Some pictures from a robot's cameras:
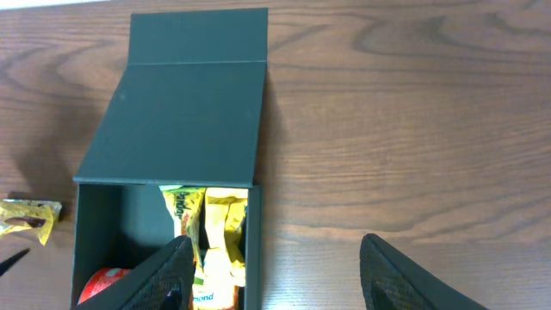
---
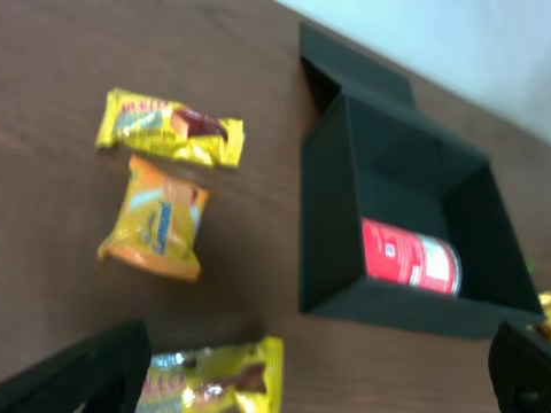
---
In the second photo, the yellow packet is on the left.
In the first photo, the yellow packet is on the left.
